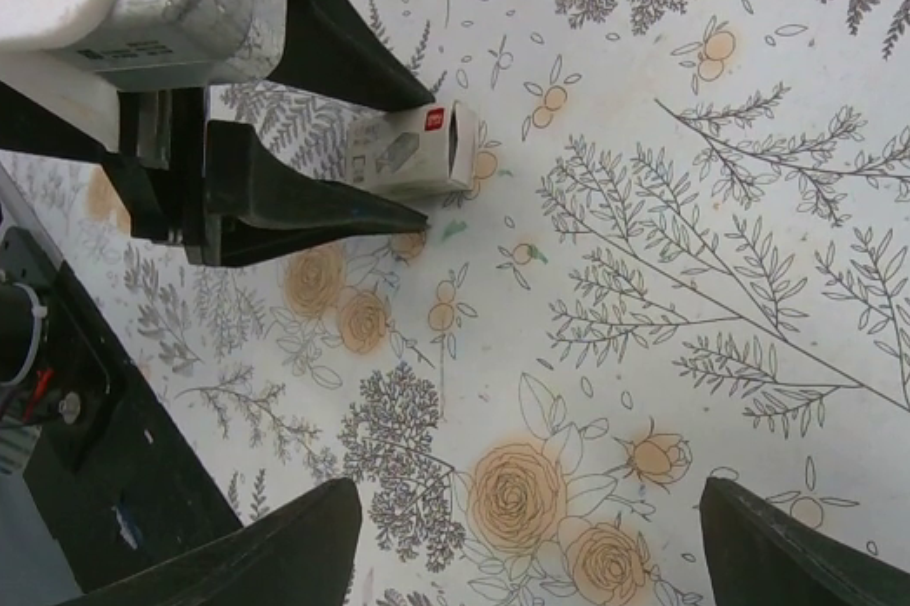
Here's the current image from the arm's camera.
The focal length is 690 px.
Input: In image terms, is the box at pixel (x=413, y=154) left of the end effector? Reply YES or NO.
Output: YES.
